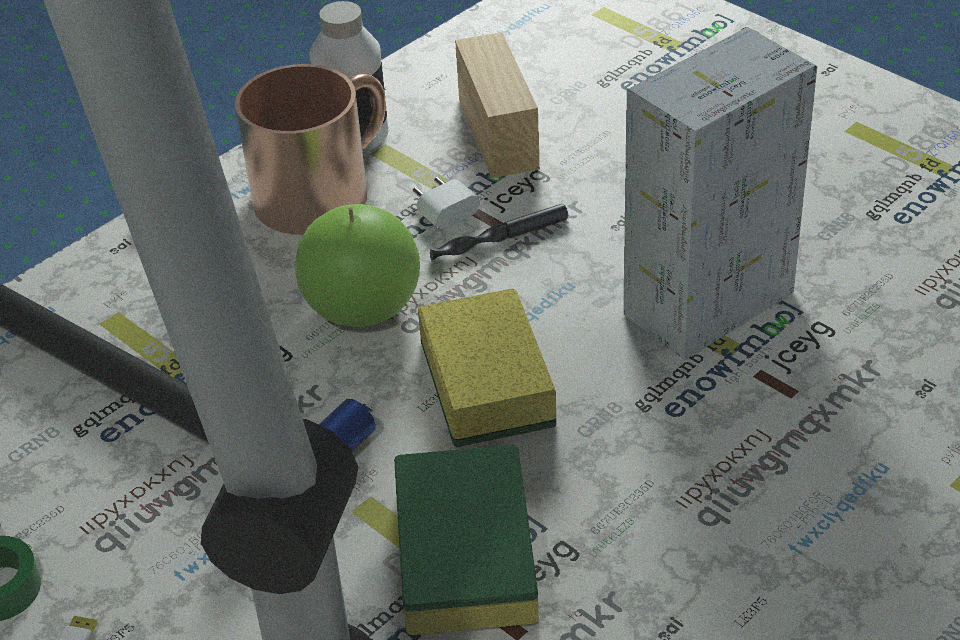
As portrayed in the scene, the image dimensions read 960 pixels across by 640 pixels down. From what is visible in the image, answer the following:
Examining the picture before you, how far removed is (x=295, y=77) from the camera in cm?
121.0

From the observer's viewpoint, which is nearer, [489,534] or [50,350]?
[489,534]

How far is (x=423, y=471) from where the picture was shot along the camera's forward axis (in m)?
0.992

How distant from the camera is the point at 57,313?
115.4 centimetres

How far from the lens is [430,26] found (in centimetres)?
308.0

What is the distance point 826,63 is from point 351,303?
47.4cm

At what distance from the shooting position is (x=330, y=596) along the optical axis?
82.2cm

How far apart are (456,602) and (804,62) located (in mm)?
384

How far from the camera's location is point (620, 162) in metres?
1.250

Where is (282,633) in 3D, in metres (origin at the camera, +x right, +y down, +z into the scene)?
(-0.097, 0.153, 0.827)

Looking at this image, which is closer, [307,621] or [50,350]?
[307,621]

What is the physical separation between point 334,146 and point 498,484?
0.994ft

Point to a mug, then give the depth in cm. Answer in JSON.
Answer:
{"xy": [310, 157], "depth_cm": 116.0}

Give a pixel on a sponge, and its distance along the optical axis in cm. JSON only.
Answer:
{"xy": [464, 540], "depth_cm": 95.2}

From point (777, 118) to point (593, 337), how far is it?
19.4cm

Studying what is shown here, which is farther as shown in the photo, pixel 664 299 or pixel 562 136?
pixel 562 136

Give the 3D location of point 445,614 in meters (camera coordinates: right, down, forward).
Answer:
(-0.019, 0.162, 0.927)

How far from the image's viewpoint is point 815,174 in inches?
48.36

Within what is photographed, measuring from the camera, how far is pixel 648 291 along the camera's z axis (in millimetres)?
1087
